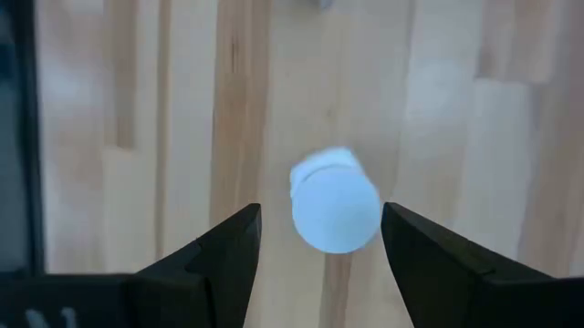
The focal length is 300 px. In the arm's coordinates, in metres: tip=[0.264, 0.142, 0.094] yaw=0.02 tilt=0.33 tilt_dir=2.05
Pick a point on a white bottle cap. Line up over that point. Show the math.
White bottle cap: at (335, 207)
Going straight down, the gripper lands at: (325, 206)
Error right in the picture ≈ 0.005 m
Error up in the picture ≈ -0.001 m
Picture right, in the arm's axes = (cos(yaw), sin(yaw)) = (cos(0.02), sin(0.02)) = (1.000, 0.020)
Picture up, in the arm's axes = (-sin(yaw), cos(yaw)) = (-0.020, 1.000)
Move = error right × picture right + error up × picture up = 0.005 × (1.000, 0.020) + (-0.001) × (-0.020, 1.000) = (0.005, -0.001) m
New position = tip + move = (0.264, 0.142) + (0.005, -0.001) = (0.269, 0.141) m
Distance to move = √(0.005² + (-0.001)²) = 0.005 m
Lined up to begin with (within 0.02 m)? 0.005 < 0.02, so yes
